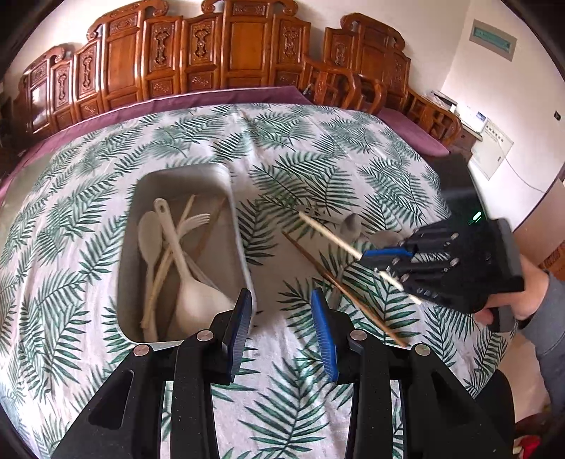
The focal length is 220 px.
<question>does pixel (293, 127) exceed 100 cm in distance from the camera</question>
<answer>no</answer>
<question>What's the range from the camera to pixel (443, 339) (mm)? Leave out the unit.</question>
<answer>209</answer>
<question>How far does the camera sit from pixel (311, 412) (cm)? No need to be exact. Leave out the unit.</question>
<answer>16</answer>
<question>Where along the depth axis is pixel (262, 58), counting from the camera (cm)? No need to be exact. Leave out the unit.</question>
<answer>86</answer>
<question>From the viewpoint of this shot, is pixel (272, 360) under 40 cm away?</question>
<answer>yes</answer>
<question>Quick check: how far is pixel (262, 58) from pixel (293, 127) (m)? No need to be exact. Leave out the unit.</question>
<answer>0.84</answer>
